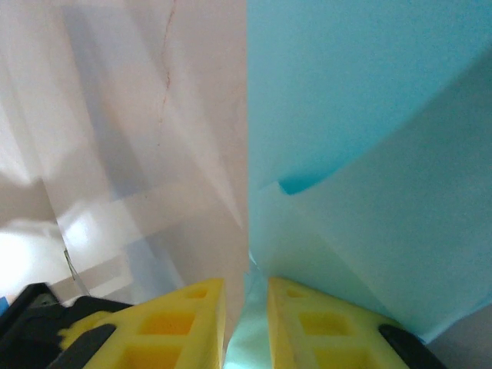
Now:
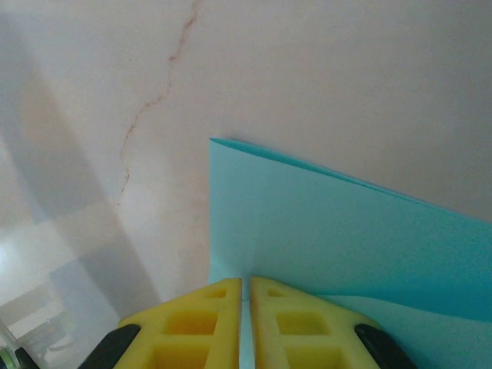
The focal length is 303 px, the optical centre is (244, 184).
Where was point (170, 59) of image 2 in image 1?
out of view
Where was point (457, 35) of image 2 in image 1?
out of view
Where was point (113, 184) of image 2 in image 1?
[156, 97]
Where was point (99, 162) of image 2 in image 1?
[144, 76]
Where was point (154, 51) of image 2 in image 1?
out of view
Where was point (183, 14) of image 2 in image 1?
out of view
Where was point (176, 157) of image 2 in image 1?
[214, 32]
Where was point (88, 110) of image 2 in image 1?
[133, 15]
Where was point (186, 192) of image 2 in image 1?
[225, 76]
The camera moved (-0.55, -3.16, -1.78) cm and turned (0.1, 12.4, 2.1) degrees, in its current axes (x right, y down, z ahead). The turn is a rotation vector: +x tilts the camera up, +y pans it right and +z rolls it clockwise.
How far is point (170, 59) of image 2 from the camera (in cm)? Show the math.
Match in image 1: out of view, so can't triangulate
Depth ≈ 8.3 cm
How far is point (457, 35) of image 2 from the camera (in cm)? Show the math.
Match in image 1: out of view, so can't triangulate
Depth ≈ 4.6 cm
